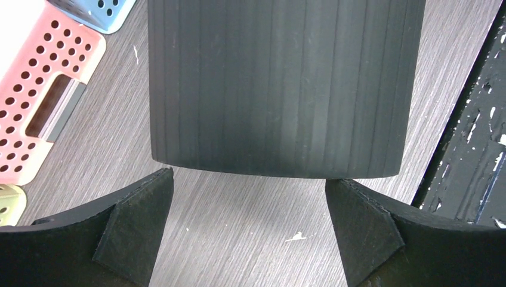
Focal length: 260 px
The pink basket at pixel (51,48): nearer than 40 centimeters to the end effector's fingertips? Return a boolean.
true

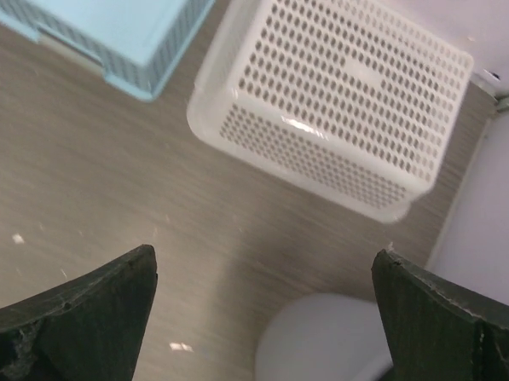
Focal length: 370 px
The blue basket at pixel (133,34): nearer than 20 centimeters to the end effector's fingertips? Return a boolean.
false

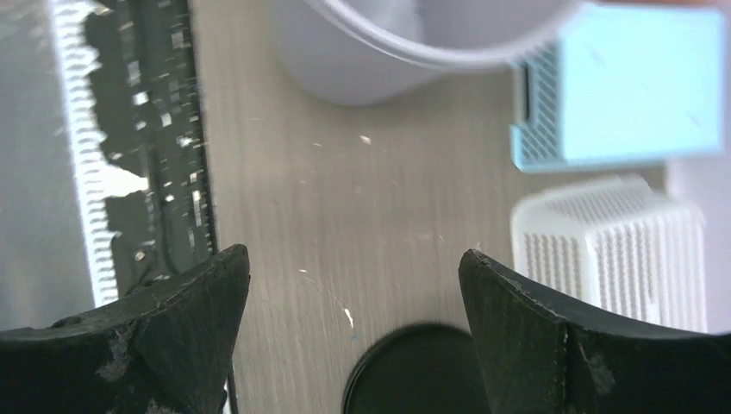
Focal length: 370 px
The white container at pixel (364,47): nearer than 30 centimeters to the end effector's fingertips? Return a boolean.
true

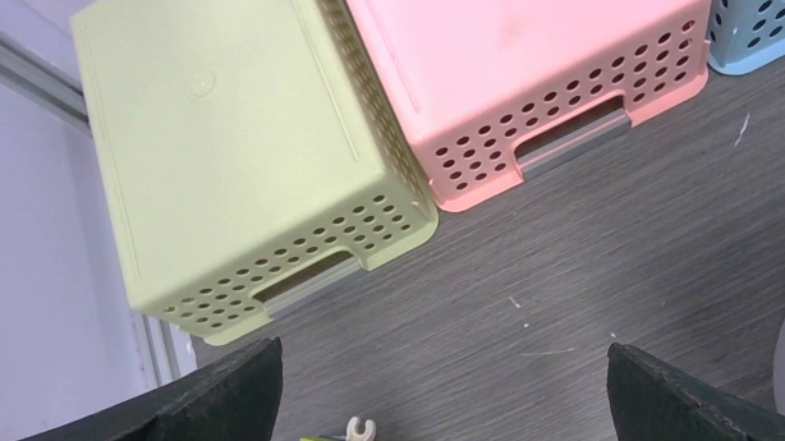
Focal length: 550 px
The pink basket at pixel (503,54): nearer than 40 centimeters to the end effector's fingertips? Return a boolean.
true

